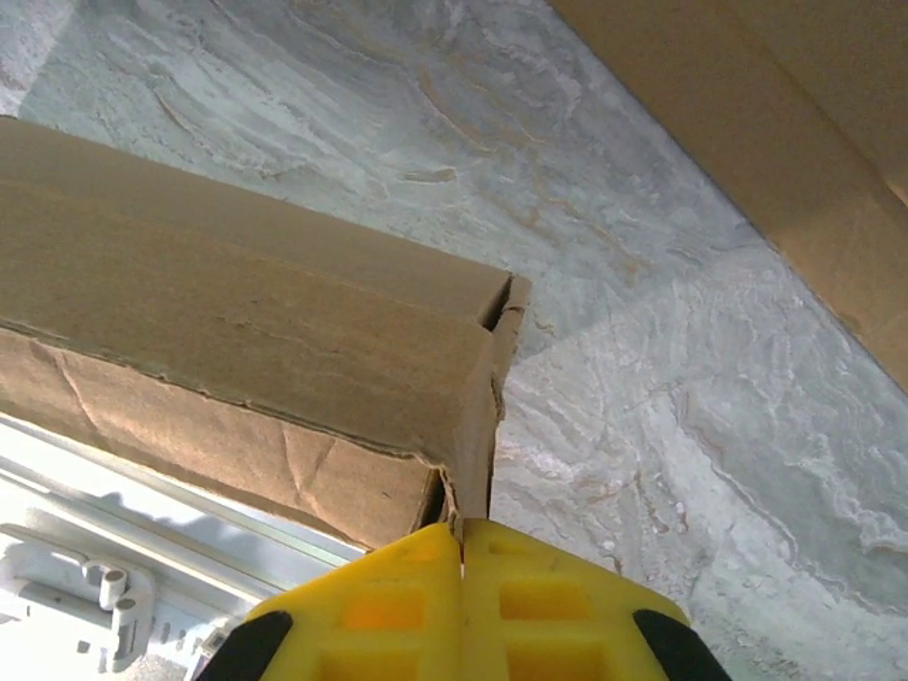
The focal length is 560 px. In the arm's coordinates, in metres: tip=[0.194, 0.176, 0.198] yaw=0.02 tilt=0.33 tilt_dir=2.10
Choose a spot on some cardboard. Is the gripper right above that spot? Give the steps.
Cardboard: pixel (783, 92)
Spot straight below the gripper: (520, 354)
Offset right in the image ≈ 0.112 m
Offset up in the image ≈ 0.115 m
Image right, in the arm's axes = (cos(yaw), sin(yaw)) = (cos(0.02), sin(0.02)) = (1.000, 0.020)
Image up, in the arm's axes = (-sin(yaw), cos(yaw)) = (-0.020, 1.000)
Move = offset right * image right + offset up * image up = 0.112 * (1.000, 0.020) + 0.115 * (-0.020, 1.000) = (0.110, 0.117) m
New position = tip + move = (0.194, 0.176) + (0.110, 0.117) = (0.304, 0.293) m
Distance to move = sqrt(0.110^2 + 0.117^2) = 0.161 m
Lined up (within 0.02 m)? 0.161 >= 0.02, so no
